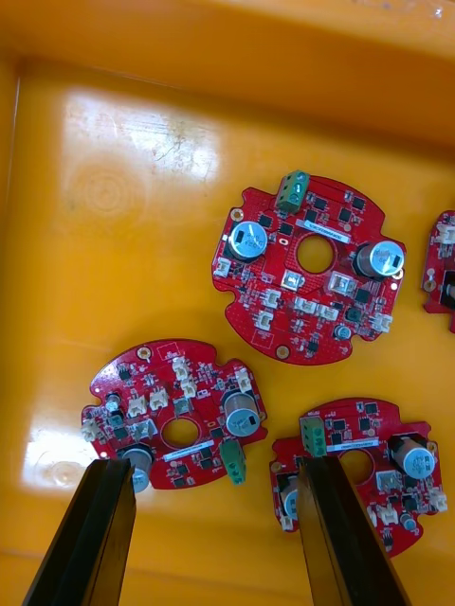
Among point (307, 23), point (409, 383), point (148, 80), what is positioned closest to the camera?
point (307, 23)

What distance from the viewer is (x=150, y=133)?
17.6cm

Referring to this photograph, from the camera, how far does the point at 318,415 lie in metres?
0.200

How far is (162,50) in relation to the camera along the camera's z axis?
5.79 inches

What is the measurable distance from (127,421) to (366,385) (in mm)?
127

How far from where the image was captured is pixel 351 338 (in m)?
0.181

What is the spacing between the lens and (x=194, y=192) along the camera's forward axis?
18.1 cm

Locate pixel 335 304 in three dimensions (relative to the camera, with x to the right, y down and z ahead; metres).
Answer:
(0.056, 0.005, 0.179)

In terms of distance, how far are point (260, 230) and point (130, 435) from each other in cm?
12.3

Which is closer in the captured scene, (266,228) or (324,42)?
(324,42)

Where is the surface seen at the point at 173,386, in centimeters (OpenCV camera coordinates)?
(-2.2, 4.6, 18.5)

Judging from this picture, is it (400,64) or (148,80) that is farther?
(148,80)

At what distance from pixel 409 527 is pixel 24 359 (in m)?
0.224

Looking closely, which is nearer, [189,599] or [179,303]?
[179,303]

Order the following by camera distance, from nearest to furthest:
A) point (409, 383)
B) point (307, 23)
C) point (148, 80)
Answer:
point (307, 23)
point (148, 80)
point (409, 383)

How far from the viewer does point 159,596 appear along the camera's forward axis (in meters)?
0.211

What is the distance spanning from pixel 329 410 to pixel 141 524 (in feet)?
0.412

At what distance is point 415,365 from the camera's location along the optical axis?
0.198 meters

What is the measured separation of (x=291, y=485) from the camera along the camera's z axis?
7.49 inches

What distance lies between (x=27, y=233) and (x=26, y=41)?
8.4 cm

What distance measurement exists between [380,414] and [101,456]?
0.494 ft

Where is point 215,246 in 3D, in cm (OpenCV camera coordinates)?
(-0.1, -2.3, 18.5)

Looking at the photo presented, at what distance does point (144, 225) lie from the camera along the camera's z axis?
183mm
